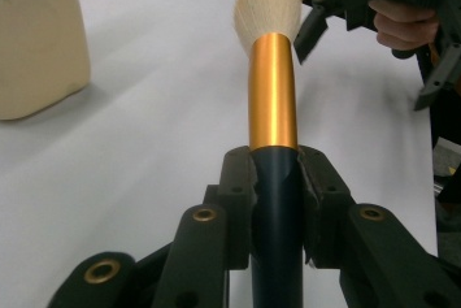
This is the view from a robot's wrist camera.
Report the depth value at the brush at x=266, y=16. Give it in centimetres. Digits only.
9.5

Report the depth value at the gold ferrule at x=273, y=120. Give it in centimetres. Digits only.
8.5

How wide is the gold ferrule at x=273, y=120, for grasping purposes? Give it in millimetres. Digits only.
14

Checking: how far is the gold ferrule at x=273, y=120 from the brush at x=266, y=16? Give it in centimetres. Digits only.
3.8

